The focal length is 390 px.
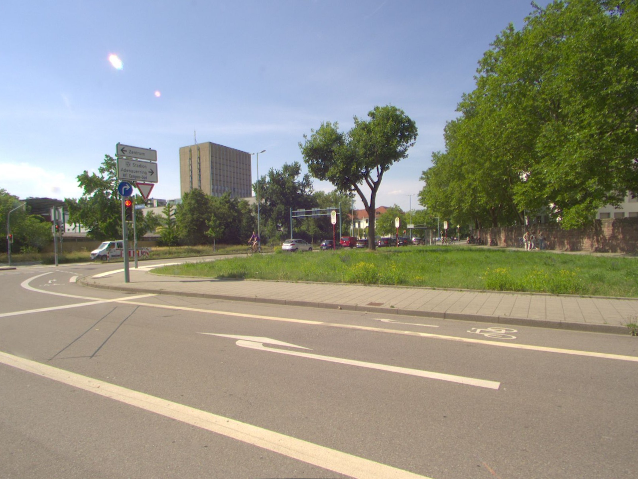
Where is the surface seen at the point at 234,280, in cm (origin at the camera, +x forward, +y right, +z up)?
(1468, -322, -149)

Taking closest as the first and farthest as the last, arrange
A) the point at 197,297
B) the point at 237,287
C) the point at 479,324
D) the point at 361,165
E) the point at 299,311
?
the point at 479,324 → the point at 299,311 → the point at 197,297 → the point at 237,287 → the point at 361,165

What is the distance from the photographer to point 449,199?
45997 millimetres

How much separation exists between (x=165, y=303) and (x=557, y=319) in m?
9.07

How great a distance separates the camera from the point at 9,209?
40.8 metres

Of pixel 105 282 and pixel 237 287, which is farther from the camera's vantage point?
pixel 105 282

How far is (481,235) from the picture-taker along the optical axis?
5816 cm

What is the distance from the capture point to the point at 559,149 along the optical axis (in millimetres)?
26528

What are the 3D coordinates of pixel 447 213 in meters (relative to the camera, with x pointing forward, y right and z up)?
(57.76, 18.50, 3.62)

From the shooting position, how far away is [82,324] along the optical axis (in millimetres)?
7547

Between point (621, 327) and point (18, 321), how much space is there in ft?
37.5

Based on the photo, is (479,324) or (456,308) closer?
(479,324)

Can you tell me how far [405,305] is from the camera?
9125 millimetres

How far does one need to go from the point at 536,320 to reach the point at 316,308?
4590 millimetres

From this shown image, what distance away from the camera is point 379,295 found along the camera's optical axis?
34.9 ft

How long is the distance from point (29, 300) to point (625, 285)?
1683cm

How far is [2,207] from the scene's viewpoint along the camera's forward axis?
133 ft

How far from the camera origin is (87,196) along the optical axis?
5400 centimetres

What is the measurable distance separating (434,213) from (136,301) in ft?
199

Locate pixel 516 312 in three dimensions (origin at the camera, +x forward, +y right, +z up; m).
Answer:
(8.18, 4.02, -1.43)

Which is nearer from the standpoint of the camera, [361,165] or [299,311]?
[299,311]

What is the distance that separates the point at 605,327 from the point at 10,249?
6285 cm

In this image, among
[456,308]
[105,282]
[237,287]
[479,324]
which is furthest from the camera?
[105,282]
